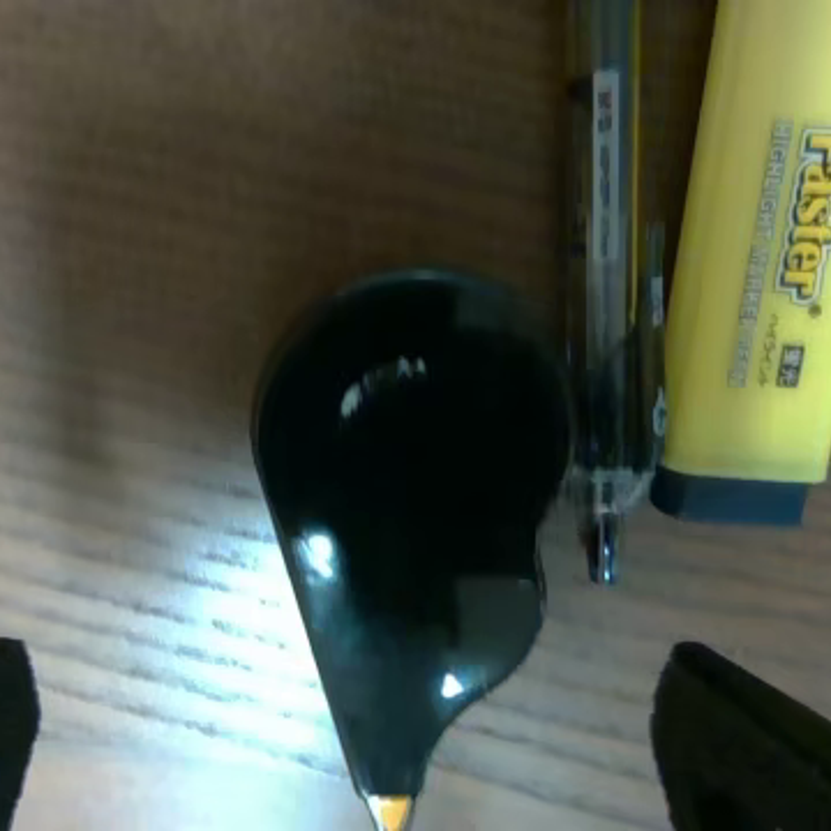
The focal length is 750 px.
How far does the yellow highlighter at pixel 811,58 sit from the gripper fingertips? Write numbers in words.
One hundred millimetres.
